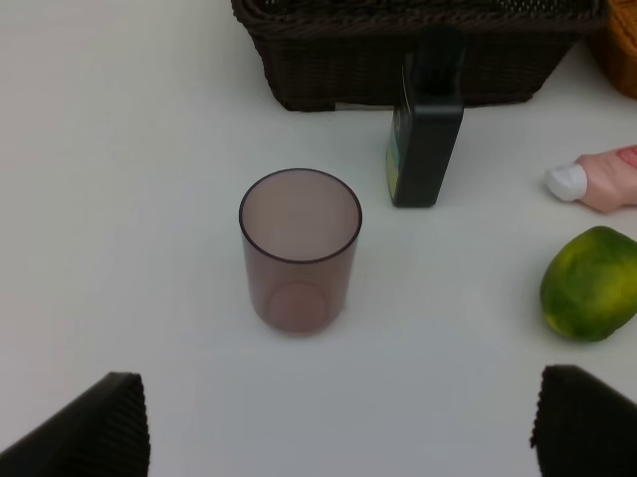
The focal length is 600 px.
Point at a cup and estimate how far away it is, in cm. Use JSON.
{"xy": [300, 249], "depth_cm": 40.5}
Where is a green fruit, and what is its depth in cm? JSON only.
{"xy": [592, 283], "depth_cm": 39.5}
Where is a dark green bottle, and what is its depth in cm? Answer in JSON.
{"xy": [428, 130], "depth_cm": 42.9}
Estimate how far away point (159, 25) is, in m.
0.665
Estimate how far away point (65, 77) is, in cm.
60.4
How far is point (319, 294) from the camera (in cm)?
38.1
